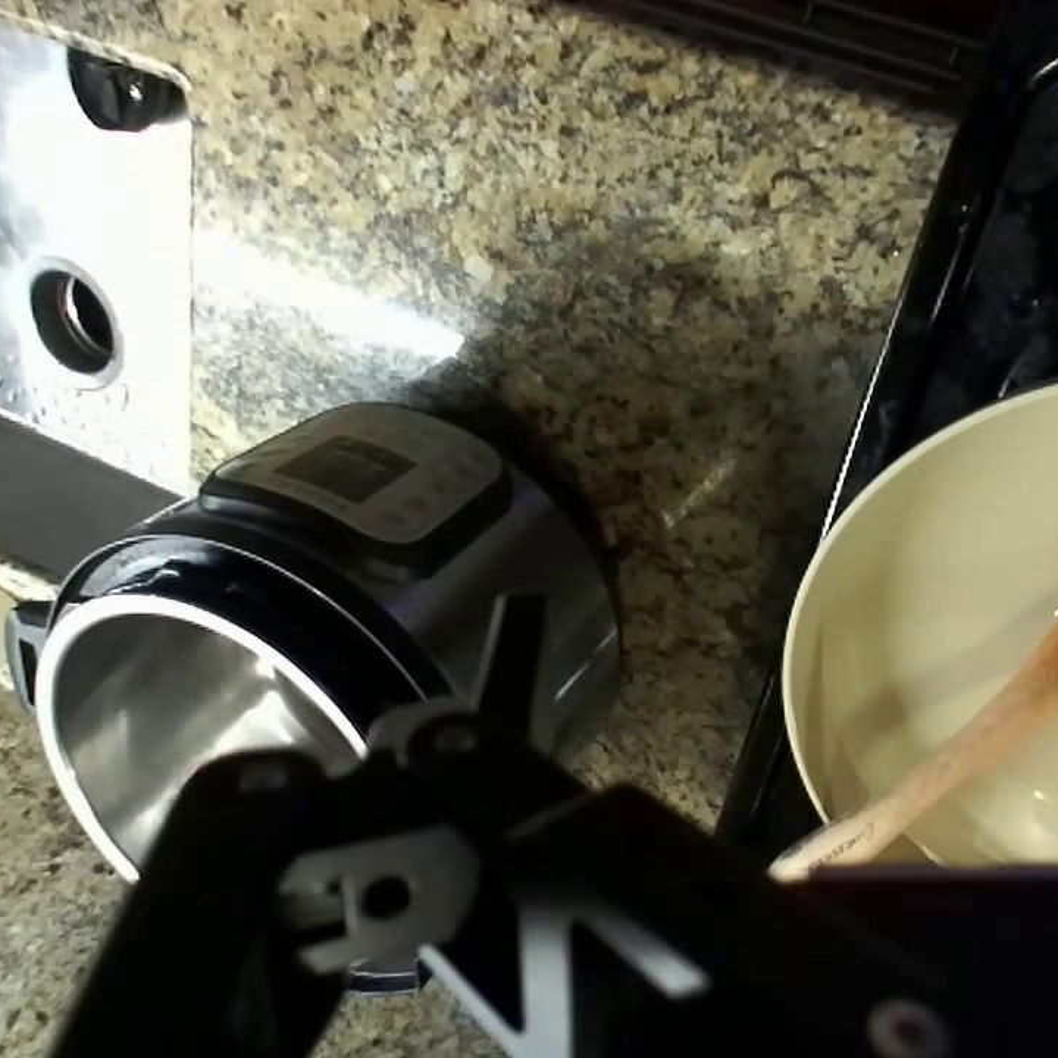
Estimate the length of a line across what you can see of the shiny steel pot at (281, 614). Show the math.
Actual span ≈ 26.8 cm
Edge pixels: (32, 702), (592, 539)
Span in the image = √((592 − 32)² + (702 − 539)²) = 583 px
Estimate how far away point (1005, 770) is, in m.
0.483
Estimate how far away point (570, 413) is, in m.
0.573
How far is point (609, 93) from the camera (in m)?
0.494
